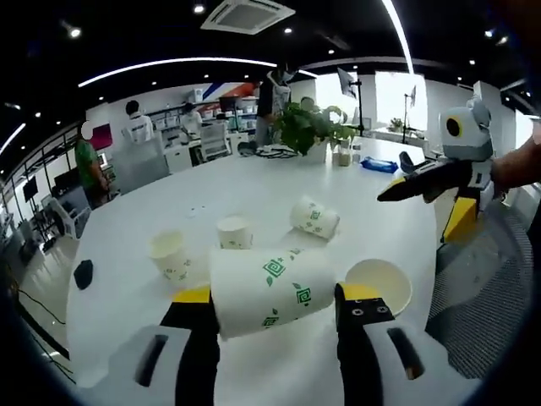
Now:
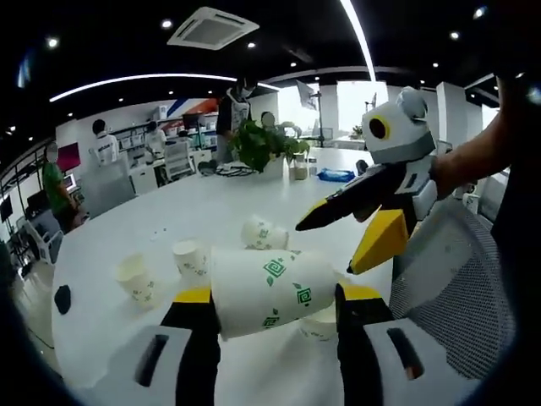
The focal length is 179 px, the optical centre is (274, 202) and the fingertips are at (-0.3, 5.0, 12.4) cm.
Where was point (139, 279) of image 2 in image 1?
[174, 257]
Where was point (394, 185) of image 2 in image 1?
[464, 179]
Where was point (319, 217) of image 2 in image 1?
[397, 193]
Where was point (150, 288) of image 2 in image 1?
[186, 267]
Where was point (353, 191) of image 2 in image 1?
[427, 175]
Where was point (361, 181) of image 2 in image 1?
[434, 168]
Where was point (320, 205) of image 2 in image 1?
[398, 182]
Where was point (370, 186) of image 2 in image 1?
[439, 174]
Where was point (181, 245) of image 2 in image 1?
[227, 221]
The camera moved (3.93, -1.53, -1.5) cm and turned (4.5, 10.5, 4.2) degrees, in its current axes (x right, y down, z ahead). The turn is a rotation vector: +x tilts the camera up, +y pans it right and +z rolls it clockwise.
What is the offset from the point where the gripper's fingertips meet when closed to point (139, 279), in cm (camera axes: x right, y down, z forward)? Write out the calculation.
Same point in image 1: (174, 257)
Lens distortion: too large to triangulate
Depth ≈ 20.1 cm
Right of the camera ≈ -21.5 cm
Down from the camera ≈ 12.2 cm
Offset = (right, down, depth) - fingertips = (-21.5, 12.2, 20.1) - (-0.3, 5.0, 12.4) = (-21.2, 7.2, 7.7) cm
Between the fingers? no
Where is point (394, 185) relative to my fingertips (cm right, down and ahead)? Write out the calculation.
Same point in image 1: (464, 179)
Lens distortion: too large to triangulate
Depth ≈ 16.9 cm
Right of the camera ≈ 13.5 cm
Down from the camera ≈ -1.8 cm
Offset = (right, down, depth) - fingertips = (13.5, -1.8, 16.9) - (-0.3, 5.0, 12.4) = (13.8, -6.8, 4.5) cm
Between the fingers? no
